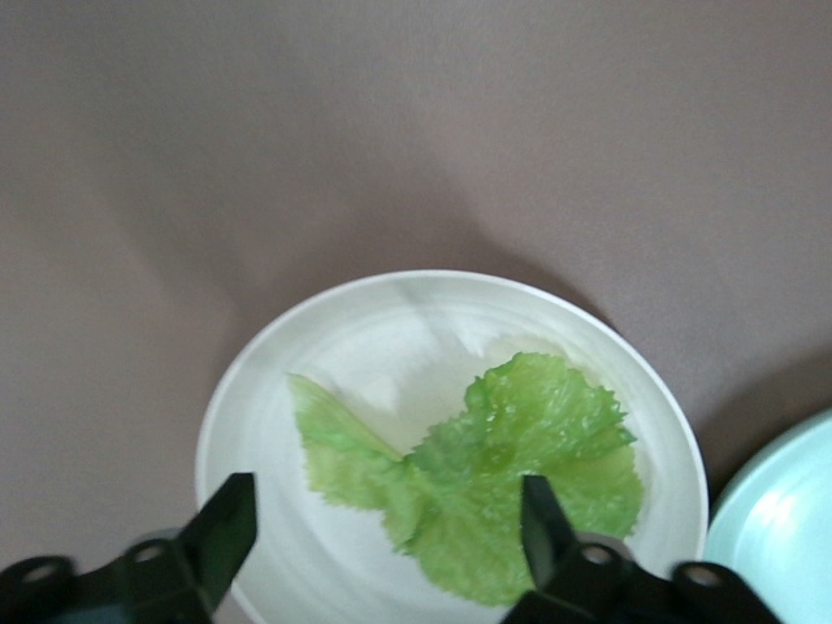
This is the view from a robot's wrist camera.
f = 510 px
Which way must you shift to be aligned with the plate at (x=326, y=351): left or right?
Going by the photo, left.
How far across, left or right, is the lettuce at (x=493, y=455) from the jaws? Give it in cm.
I'd say 4.3 centimetres right.
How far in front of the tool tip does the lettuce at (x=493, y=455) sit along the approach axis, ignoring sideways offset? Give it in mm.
That'd be 60 millimetres.
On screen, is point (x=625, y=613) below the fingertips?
Yes.
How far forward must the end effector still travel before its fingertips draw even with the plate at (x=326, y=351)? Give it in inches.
Approximately 2.8 inches.
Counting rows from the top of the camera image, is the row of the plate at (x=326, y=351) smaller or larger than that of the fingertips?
The row number is smaller for the plate at (x=326, y=351).
